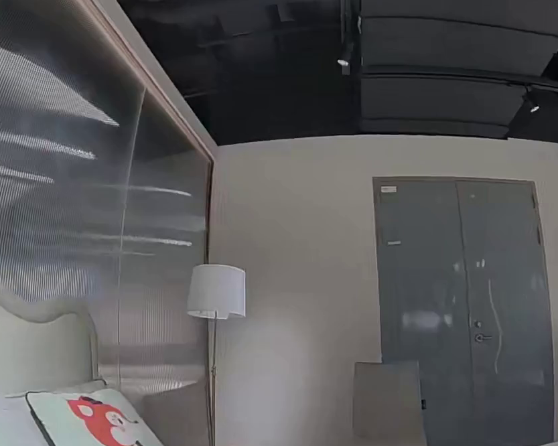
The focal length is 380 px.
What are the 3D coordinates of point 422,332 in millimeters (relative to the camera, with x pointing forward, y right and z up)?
(2648, 1081, -807)

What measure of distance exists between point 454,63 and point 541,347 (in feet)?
7.520

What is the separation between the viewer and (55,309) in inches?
52.83

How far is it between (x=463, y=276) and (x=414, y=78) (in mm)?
1574

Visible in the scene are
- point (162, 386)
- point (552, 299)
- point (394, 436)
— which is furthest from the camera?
point (552, 299)

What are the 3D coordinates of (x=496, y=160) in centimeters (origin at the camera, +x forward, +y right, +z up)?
(301.6, 185.4, 65.3)

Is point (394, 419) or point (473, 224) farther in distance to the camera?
point (473, 224)

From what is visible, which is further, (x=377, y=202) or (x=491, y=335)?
(x=377, y=202)

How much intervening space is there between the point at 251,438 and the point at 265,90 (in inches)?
121.34

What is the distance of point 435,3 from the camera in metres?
1.909

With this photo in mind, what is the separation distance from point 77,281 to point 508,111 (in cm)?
318.3

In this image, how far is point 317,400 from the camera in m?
2.588

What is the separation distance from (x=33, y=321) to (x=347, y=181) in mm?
2529

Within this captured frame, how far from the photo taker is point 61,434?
0.803m

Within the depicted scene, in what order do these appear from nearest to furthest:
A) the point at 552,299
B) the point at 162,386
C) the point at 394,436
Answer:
the point at 394,436
the point at 162,386
the point at 552,299

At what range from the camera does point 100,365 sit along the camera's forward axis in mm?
1609

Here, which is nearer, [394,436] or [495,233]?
[394,436]

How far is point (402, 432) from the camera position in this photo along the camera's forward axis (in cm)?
164.3

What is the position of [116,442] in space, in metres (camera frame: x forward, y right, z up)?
(0.890, -0.484, -0.567)

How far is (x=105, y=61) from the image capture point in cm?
192.1

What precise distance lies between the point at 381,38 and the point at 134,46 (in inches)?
57.79

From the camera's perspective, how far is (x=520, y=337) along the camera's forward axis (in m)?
2.483

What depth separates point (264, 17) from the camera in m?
3.245
